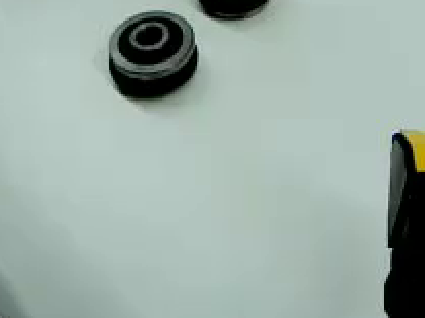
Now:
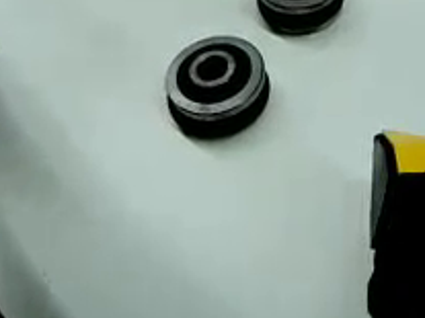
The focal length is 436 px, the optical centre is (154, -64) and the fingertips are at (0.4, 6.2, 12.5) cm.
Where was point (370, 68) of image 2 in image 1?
[291, 52]
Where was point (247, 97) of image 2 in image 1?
[177, 62]
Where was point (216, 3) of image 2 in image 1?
out of view
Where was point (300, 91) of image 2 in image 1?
[229, 66]
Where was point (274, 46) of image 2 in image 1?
[206, 25]
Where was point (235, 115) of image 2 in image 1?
[165, 77]
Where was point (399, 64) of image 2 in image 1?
[317, 51]
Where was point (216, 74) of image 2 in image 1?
[152, 41]
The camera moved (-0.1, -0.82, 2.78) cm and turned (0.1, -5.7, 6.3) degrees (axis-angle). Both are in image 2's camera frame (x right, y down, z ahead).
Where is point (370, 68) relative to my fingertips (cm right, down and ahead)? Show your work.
Same point in image 1: (291, 52)
Lens distortion: too large to triangulate
Depth: about 16.5 cm
Right of the camera: about 9.3 cm
Down from the camera: about 5.7 cm
From the fingertips = (right, down, depth) - fingertips = (9.3, 5.7, 16.5) - (0.4, 6.2, 12.5) = (8.9, -0.5, 4.0) cm
Between the fingers? no
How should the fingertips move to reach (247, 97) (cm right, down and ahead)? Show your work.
Same point in image 1: (177, 62)
Lens distortion: too large to triangulate
Depth: about 15.6 cm
Right of the camera: about 3.6 cm
Down from the camera: about 6.1 cm
From the fingertips = (right, down, depth) - fingertips = (3.6, 6.1, 15.6) - (0.4, 6.2, 12.5) = (3.2, -0.1, 3.1) cm
Between the fingers? no
